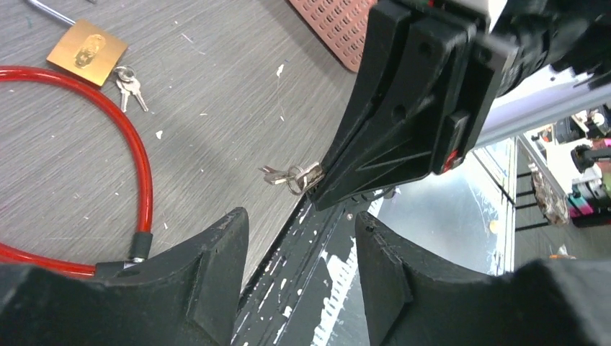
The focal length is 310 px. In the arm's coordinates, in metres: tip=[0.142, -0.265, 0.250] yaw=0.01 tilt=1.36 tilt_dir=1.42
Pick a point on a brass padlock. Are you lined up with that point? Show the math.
Brass padlock: at (88, 52)
Going straight down, the gripper lands at: (171, 269)
Offset right in the picture: about -0.127 m
Offset up in the picture: about 0.205 m
Picture right, in the arm's axes = (cos(yaw), sin(yaw)) = (cos(0.01), sin(0.01)) = (1.000, 0.010)
Picture up, in the arm's axes = (-sin(yaw), cos(yaw)) = (-0.010, 1.000)
Move = offset right * picture right + offset up * picture up = -0.127 * (1.000, 0.010) + 0.205 * (-0.010, 1.000) = (-0.129, 0.204) m
New position = tip + move = (0.142, -0.265) + (-0.129, 0.204) = (0.013, -0.061) m
Distance to move = sqrt((-0.129)^2 + 0.204^2) = 0.241 m
Lined up (within 0.02 m)? 0.241 >= 0.02, so no
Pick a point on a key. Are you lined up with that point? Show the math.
Key: at (132, 86)
Going straight down, the gripper lands at: (171, 269)
Offset right in the picture: about -0.079 m
Offset up in the picture: about 0.195 m
Picture right, in the arm's axes = (cos(yaw), sin(yaw)) = (cos(0.01), sin(0.01)) = (1.000, 0.010)
Picture up, in the arm's axes = (-sin(yaw), cos(yaw)) = (-0.010, 1.000)
Move = offset right * picture right + offset up * picture up = -0.079 * (1.000, 0.010) + 0.195 * (-0.010, 1.000) = (-0.081, 0.194) m
New position = tip + move = (0.142, -0.265) + (-0.081, 0.194) = (0.061, -0.071) m
Distance to move = sqrt((-0.081)^2 + 0.194^2) = 0.210 m
Lined up (within 0.02 m)? 0.210 >= 0.02, so no
